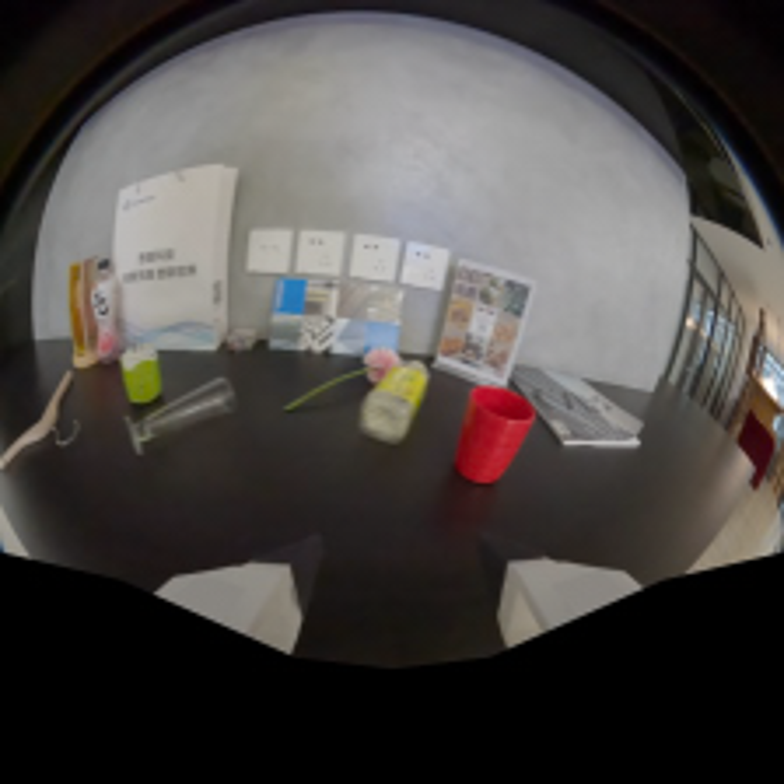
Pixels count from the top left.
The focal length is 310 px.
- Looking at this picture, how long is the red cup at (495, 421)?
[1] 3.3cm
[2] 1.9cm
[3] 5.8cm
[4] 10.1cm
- 4
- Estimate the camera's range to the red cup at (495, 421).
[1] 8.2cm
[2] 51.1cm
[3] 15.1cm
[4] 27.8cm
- 4
